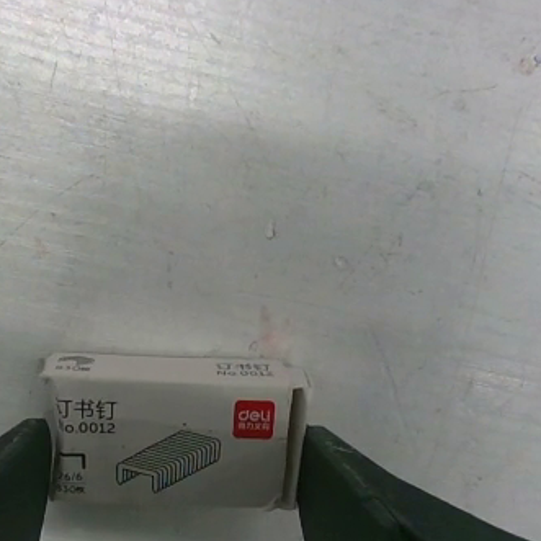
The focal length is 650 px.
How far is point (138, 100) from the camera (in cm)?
13.2
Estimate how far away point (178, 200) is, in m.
0.138
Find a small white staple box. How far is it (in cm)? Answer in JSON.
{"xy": [152, 430], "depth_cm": 13.5}
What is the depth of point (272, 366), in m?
0.143
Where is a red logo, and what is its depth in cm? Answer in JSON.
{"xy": [255, 415], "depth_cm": 13.4}
